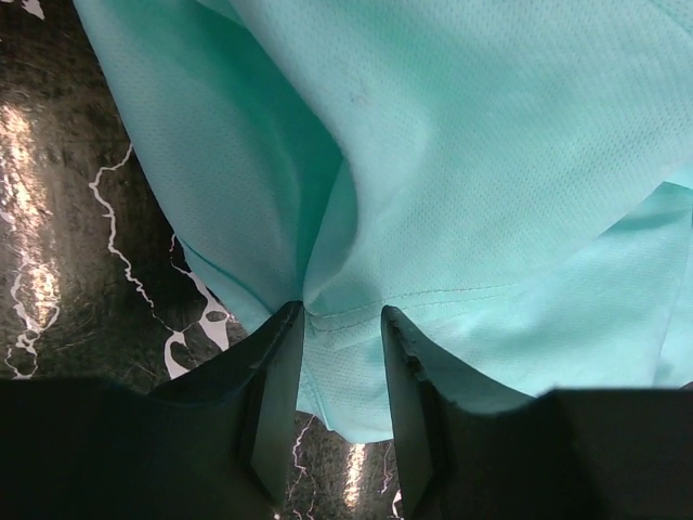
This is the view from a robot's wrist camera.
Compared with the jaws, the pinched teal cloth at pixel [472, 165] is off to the right.
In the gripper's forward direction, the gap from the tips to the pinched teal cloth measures 0.8 inches.
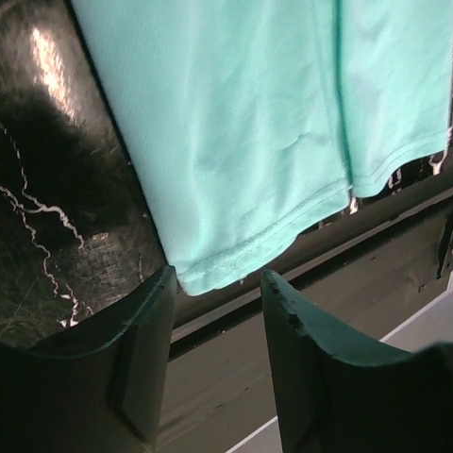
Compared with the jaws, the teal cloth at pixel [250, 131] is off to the right.
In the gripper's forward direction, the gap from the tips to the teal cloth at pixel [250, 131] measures 2.6 inches.
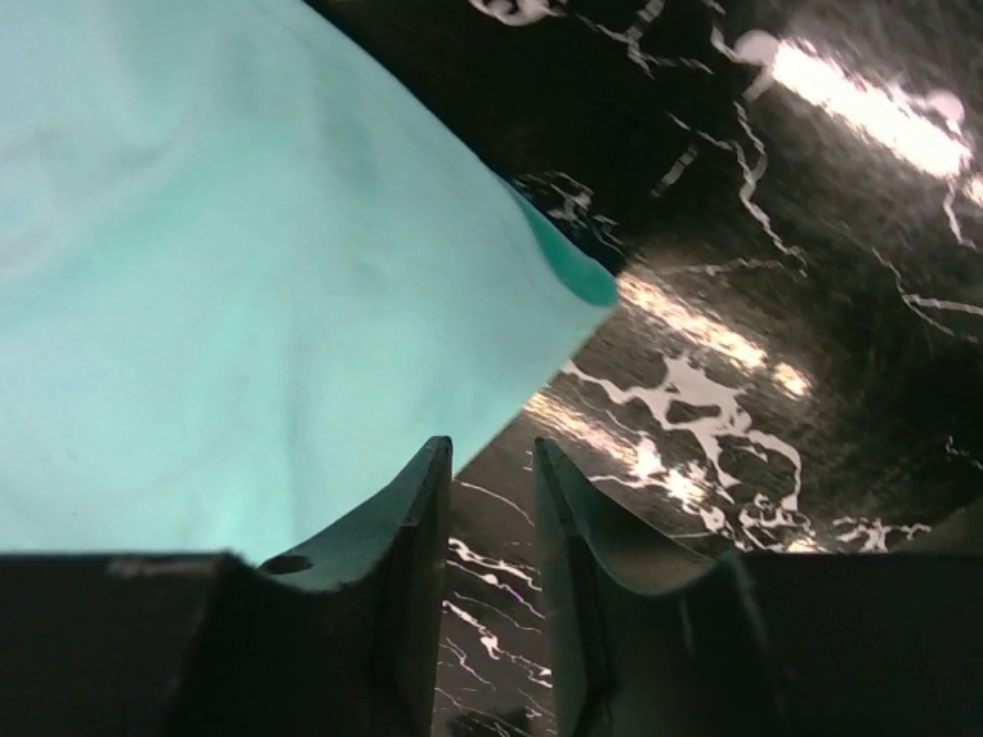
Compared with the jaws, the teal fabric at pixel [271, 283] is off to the left.
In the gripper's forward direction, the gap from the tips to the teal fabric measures 3.3 inches.
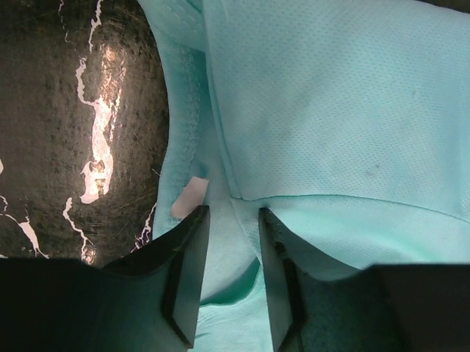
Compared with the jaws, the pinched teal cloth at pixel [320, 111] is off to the right.
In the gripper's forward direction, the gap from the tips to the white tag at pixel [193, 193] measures 0.2 inches.
